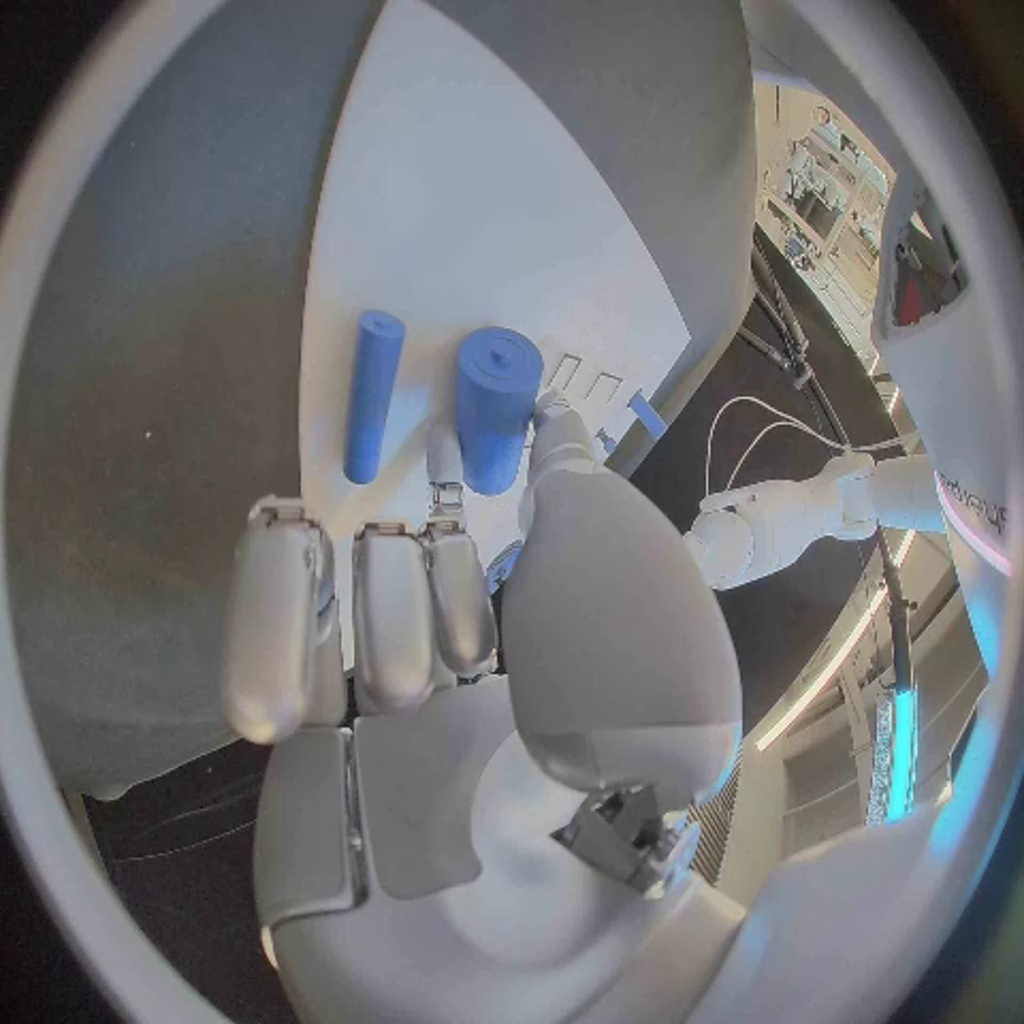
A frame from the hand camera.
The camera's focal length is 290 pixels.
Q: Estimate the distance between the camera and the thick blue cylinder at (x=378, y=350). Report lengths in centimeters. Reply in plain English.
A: The depth is 7.0 centimetres.
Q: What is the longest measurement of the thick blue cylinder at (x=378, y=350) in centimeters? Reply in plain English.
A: It comes to about 4.8 centimetres.
